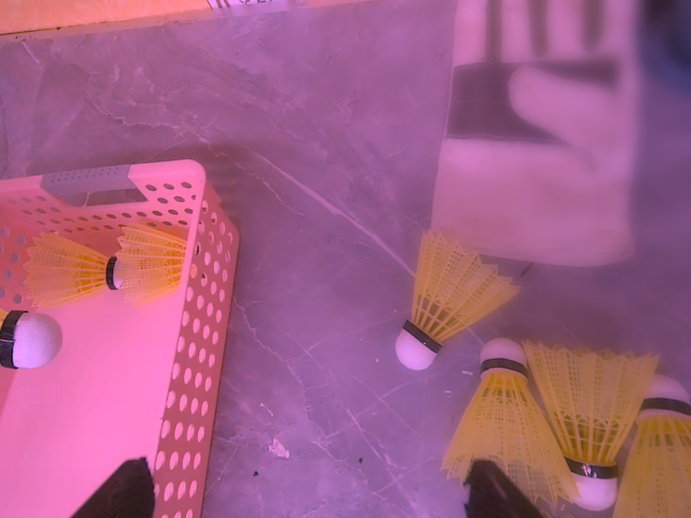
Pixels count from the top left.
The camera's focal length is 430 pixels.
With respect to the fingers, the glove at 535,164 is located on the right.
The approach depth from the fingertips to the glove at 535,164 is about 251 millimetres.
